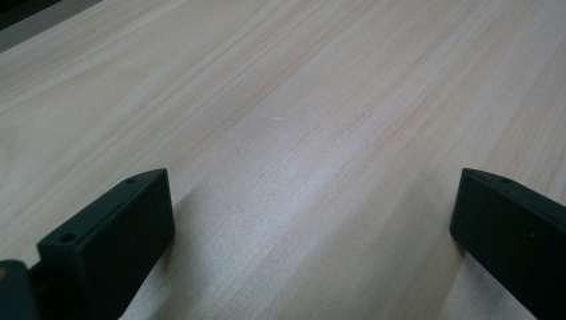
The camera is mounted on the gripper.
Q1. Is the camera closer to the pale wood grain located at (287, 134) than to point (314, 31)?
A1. Yes.

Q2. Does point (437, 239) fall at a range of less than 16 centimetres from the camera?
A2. Yes.

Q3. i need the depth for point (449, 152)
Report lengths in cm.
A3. 13.3 centimetres.

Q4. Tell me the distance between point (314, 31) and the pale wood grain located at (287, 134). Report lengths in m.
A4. 0.079 metres.

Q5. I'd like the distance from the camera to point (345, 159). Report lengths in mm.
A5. 133 millimetres.

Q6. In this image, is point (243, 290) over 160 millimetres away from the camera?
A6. No.

